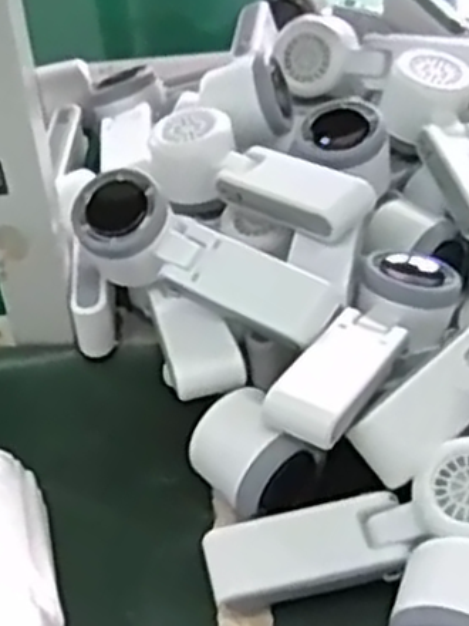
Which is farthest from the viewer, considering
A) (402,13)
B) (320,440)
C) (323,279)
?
(402,13)

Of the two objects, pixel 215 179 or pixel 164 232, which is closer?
pixel 164 232

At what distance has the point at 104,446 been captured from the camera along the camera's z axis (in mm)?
588

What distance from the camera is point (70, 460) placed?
57.7 centimetres

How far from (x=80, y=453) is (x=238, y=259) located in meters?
0.147

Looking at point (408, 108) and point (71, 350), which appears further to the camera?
point (408, 108)

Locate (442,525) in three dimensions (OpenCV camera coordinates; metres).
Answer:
(0.100, 0.104, 0.496)

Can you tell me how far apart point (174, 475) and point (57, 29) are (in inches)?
33.29

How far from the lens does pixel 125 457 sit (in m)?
0.584

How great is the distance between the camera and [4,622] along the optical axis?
46.8 centimetres

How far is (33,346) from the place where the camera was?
0.632 metres

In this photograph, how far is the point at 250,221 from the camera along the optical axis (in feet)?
2.165

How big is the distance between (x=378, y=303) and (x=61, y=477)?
0.209 m

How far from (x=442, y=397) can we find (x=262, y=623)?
0.152m

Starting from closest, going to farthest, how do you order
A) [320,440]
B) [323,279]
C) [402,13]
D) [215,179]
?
[320,440]
[323,279]
[215,179]
[402,13]

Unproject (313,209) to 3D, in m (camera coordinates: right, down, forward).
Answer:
(0.046, -0.061, 0.602)

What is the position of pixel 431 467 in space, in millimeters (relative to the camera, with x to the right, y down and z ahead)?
(98, 78, 511)

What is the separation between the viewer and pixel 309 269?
59.2 centimetres

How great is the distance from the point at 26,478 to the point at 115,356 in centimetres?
12.2

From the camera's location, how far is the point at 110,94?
0.799 meters

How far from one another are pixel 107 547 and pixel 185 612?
57 millimetres

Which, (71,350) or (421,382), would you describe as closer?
(421,382)

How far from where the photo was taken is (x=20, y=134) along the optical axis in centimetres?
54.3
